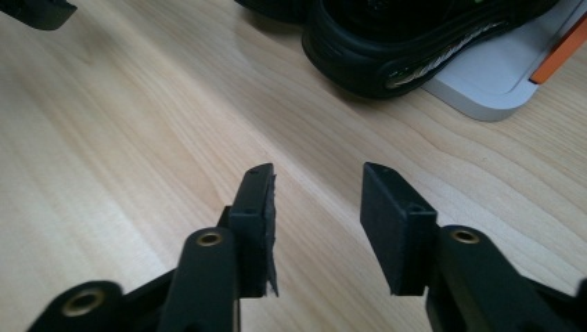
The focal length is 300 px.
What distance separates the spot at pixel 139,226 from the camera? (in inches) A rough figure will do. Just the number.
6
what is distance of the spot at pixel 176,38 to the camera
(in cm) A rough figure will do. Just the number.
21
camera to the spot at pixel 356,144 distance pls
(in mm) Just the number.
171
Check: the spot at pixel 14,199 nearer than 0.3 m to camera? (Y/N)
Y
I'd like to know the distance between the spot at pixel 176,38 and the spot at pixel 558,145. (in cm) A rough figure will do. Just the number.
24
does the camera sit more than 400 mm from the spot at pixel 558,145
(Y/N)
N
